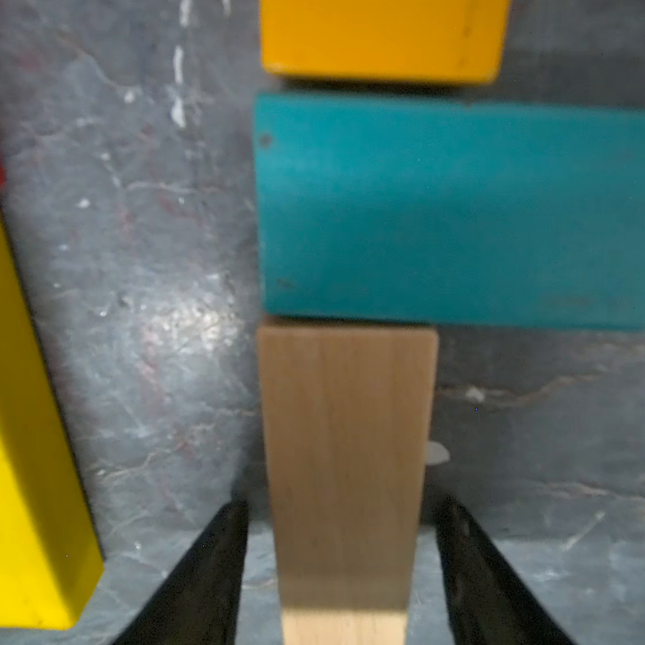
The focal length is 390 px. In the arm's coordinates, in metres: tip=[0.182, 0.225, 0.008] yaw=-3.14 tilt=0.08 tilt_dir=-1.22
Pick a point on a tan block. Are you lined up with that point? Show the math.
Tan block: at (345, 462)
Going straight down, the gripper lands at: (355, 521)
Gap right in the image ≈ -0.002 m
Gap up in the image ≈ 0.029 m
Image right, in the arm's axes = (cos(yaw), sin(yaw)) = (cos(-3.14), sin(-3.14)) = (-1.000, -0.002)
Image up, in the arm's axes = (-sin(yaw), cos(yaw)) = (0.002, -1.000)
Move = gap right × image right + gap up × image up = -0.002 × (-1.000, -0.002) + 0.029 × (0.002, -1.000) = (0.002, -0.029) m
Target = tip + move = (0.182, 0.225) + (0.002, -0.029) = (0.184, 0.196) m
Length of the move = √(0.002² + (-0.029)²) = 0.029 m
Lined up (within 0.02 m)? 0.029 ≥ 0.02, so no
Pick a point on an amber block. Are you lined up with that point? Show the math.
Amber block: at (384, 15)
Going straight down, the gripper lands at: (355, 521)
Gap right in the image ≈ 0.003 m
Gap up in the image ≈ 0.095 m
Image right, in the arm's axes = (cos(yaw), sin(yaw)) = (cos(-3.14), sin(-3.14)) = (-1.000, -0.002)
Image up, in the arm's axes = (-sin(yaw), cos(yaw)) = (0.002, -1.000)
Move = gap right × image right + gap up × image up = 0.003 × (-1.000, -0.002) + 0.095 × (0.002, -1.000) = (-0.003, -0.095) m
Target = tip + move = (0.182, 0.225) + (-0.003, -0.095) = (0.179, 0.130) m
Length of the move = √((-0.003)² + (-0.095)²) = 0.095 m
Lined up (within 0.02 m)? 0.095 ≥ 0.02, so no
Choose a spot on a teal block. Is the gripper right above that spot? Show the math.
Teal block: at (474, 212)
Going straight down, the gripper lands at: (355, 521)
Gap right in the image ≈ 0.016 m
Gap up in the image ≈ 0.074 m
Image right, in the arm's axes = (cos(yaw), sin(yaw)) = (cos(-3.14), sin(-3.14)) = (-1.000, -0.002)
Image up, in the arm's axes = (-sin(yaw), cos(yaw)) = (0.002, -1.000)
Move = gap right × image right + gap up × image up = 0.016 × (-1.000, -0.002) + 0.074 × (0.002, -1.000) = (-0.016, -0.074) m
Target = tip + move = (0.182, 0.225) + (-0.016, -0.074) = (0.166, 0.151) m
Length of the move = √((-0.016)² + (-0.074)²) = 0.076 m
Lined up (within 0.02 m)? 0.076 ≥ 0.02, so no
